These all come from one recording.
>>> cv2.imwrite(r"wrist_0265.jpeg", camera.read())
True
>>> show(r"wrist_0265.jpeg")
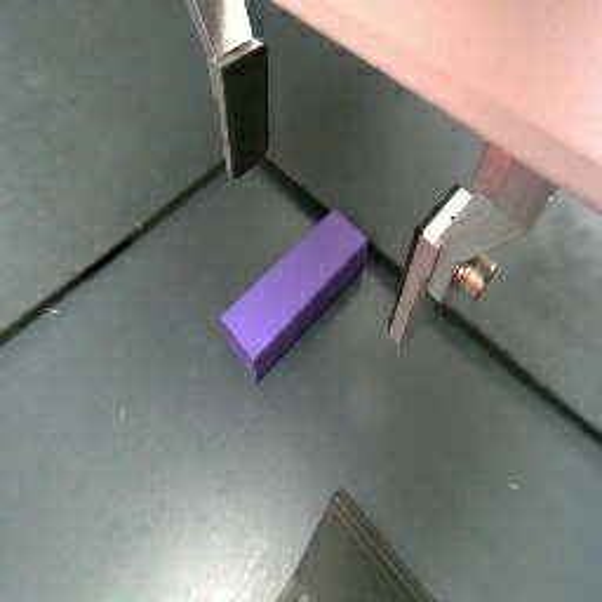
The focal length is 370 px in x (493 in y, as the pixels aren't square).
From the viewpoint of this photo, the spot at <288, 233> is 27.9 centimetres away.
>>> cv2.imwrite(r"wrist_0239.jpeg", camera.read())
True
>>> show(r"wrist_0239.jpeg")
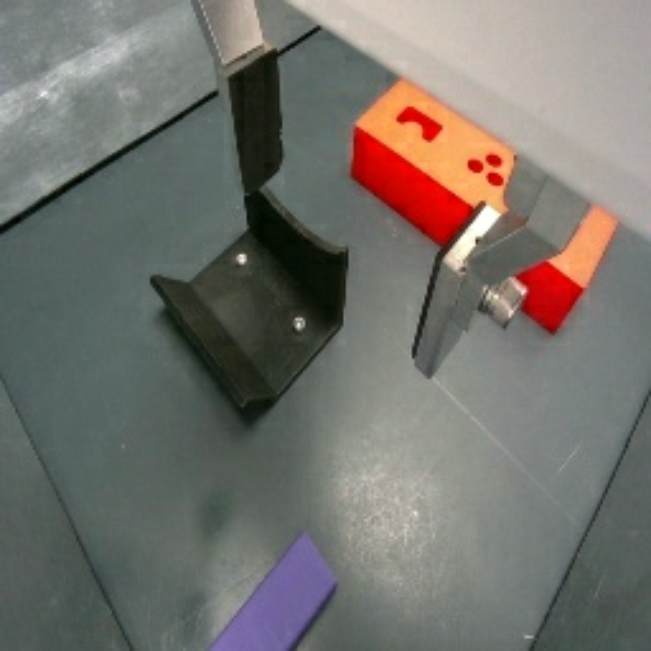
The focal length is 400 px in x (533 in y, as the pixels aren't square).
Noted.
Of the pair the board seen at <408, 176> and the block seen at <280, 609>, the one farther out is the board.
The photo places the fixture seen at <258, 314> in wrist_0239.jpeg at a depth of 34.1 centimetres.
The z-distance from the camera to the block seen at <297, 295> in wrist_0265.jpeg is 22.6 centimetres.
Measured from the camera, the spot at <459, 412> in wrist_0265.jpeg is 21.1 centimetres away.
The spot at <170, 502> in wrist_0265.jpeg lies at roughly 19.2 centimetres from the camera.
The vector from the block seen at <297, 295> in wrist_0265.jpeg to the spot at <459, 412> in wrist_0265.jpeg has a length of 10.7 centimetres.
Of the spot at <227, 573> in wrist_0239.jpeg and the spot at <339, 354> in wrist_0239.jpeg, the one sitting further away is the spot at <339, 354> in wrist_0239.jpeg.
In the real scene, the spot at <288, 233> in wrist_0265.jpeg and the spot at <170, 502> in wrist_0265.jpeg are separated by 15.8 centimetres, point to point.
